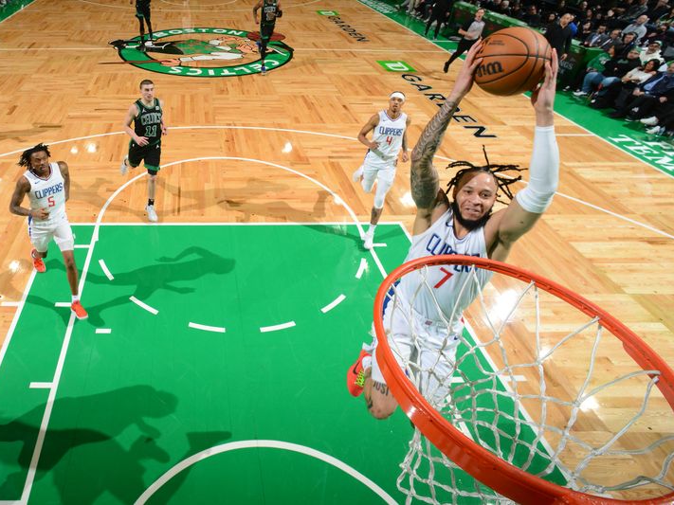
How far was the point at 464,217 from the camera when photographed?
3.16 meters

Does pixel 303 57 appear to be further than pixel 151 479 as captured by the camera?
Yes

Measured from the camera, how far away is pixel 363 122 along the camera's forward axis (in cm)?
990

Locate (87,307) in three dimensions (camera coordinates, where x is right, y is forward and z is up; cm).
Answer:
(-254, 503, -56)

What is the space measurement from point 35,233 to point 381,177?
3812mm

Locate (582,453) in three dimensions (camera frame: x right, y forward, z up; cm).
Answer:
(209, 417, -171)

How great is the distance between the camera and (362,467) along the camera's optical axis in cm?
382

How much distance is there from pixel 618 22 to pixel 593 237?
1181 cm

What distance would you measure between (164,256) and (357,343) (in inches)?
102

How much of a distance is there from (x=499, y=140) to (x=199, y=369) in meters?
7.71

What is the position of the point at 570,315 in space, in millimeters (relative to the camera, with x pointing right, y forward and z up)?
(2679, 5609, -719)

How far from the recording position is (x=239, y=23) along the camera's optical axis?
1659 cm

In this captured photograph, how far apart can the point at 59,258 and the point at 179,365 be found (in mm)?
2308

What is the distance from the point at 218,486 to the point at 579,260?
5.36 meters

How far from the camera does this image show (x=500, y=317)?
5.49 metres

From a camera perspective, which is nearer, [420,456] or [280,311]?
[420,456]

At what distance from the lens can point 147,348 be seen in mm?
4664

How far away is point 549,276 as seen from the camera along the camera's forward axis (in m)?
6.20

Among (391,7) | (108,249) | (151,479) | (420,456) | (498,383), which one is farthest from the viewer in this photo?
(391,7)

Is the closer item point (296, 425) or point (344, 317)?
point (296, 425)

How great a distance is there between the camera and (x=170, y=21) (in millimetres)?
16221

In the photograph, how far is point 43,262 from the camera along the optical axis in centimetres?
551

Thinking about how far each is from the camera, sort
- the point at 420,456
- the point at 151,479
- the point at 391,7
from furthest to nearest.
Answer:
the point at 391,7 → the point at 151,479 → the point at 420,456
